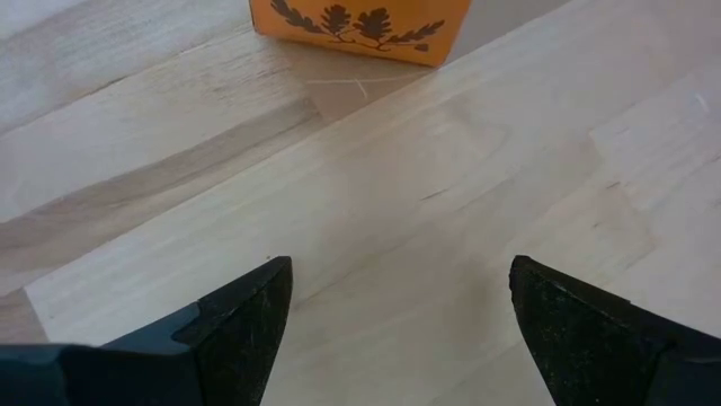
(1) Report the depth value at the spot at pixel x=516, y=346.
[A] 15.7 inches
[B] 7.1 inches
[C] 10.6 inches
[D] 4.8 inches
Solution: D
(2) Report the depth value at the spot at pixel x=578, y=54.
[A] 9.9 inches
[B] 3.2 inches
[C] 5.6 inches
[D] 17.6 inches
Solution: C
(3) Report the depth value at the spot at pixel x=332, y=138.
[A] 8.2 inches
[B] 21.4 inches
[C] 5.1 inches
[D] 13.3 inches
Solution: C
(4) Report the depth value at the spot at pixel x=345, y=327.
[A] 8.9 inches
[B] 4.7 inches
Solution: B
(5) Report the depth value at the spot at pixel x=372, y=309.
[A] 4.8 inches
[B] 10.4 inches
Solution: A
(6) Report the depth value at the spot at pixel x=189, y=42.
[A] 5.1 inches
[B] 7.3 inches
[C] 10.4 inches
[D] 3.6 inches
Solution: A
